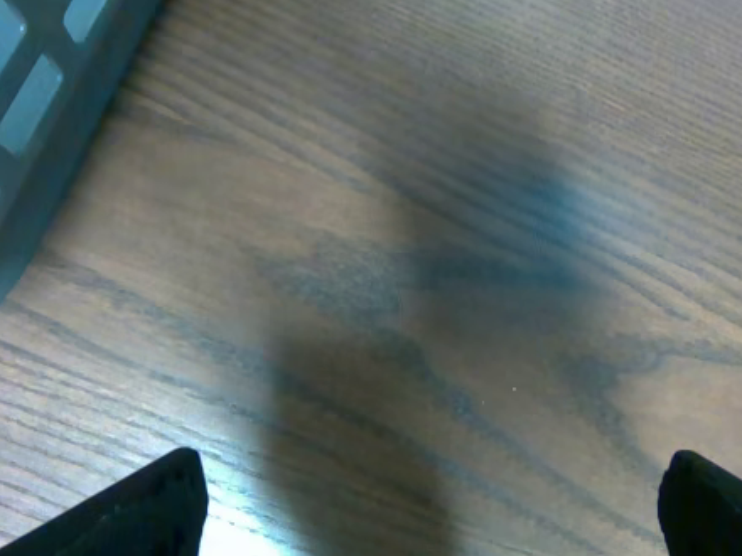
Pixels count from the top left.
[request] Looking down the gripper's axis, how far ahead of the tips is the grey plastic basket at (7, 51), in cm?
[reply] 7.2 centimetres.
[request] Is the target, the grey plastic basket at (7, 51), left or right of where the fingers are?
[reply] Left.
